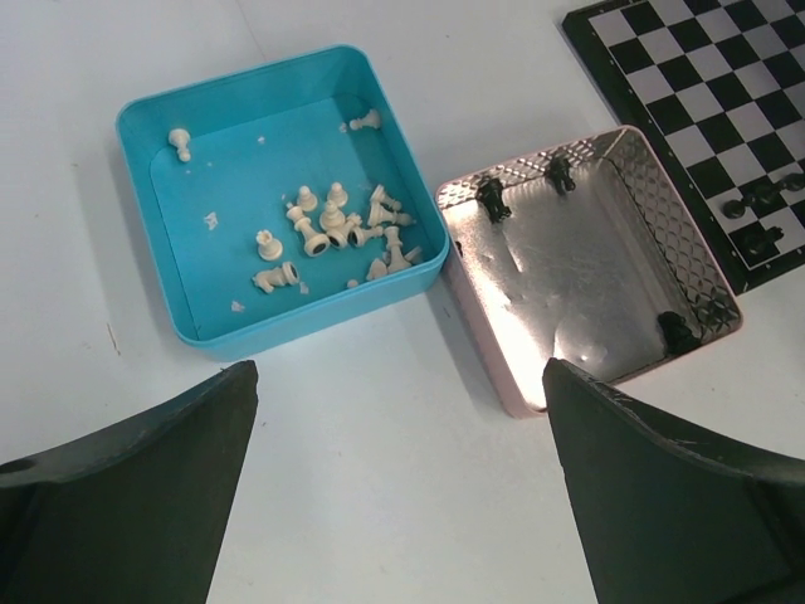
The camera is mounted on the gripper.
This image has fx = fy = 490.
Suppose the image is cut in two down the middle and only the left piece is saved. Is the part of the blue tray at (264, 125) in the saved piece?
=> yes
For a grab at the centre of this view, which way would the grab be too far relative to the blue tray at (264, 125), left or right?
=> right
